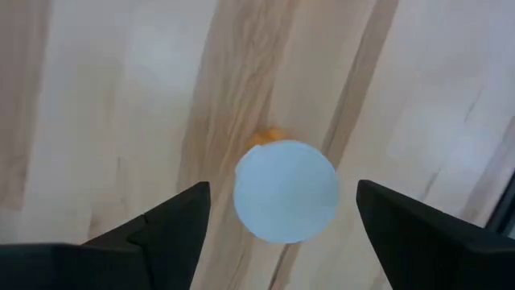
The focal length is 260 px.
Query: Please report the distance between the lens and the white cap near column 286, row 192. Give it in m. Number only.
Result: 0.114
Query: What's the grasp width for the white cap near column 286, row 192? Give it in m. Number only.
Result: 0.050
